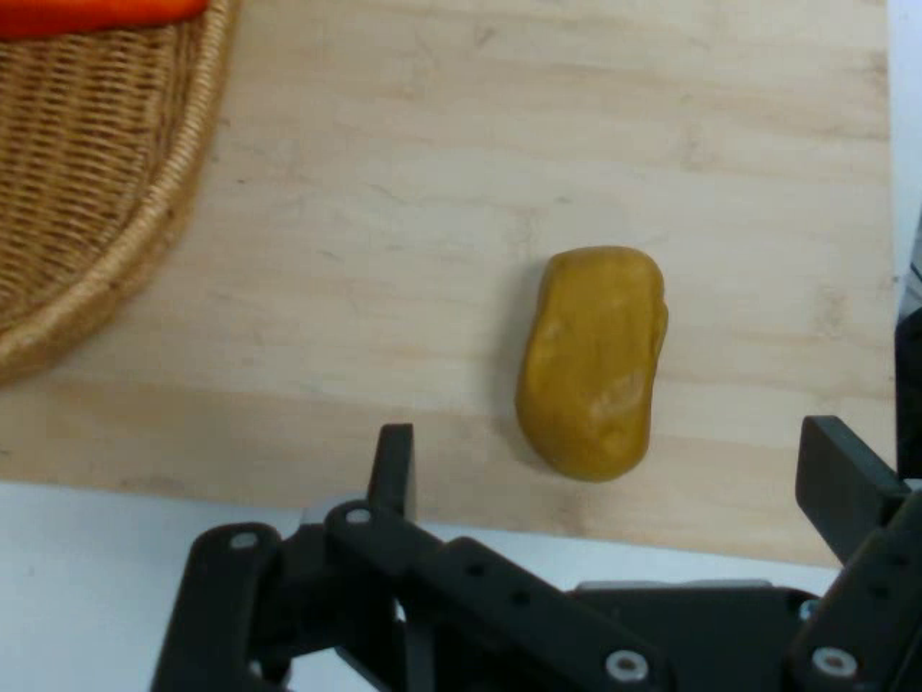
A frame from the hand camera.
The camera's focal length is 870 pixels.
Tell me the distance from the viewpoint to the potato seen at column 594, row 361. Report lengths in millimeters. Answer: 328 mm
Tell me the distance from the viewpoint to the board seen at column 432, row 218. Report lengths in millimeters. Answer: 391 mm
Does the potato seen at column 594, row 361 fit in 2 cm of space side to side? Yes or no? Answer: no
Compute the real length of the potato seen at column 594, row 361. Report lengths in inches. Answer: 3.6 in
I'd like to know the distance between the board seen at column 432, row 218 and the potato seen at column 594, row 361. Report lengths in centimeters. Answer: 10.9 cm
